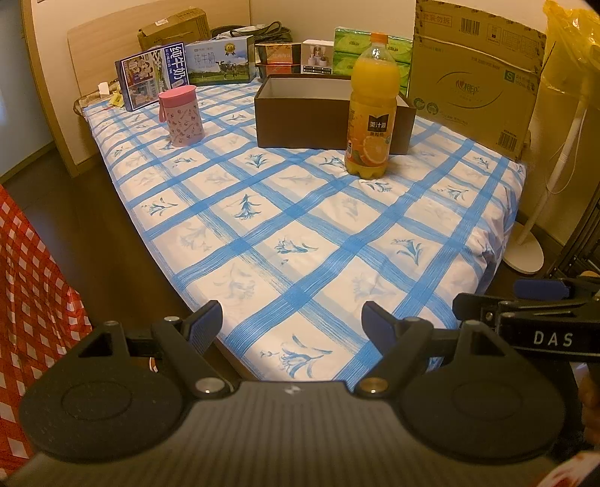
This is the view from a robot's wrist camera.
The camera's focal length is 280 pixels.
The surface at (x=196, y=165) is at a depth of 559 millimetres.
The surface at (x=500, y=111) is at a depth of 557 millimetres.
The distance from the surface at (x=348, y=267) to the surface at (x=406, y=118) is 372 millimetres.
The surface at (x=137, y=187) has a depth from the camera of 511 millimetres.
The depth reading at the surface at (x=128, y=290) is 955 millimetres.
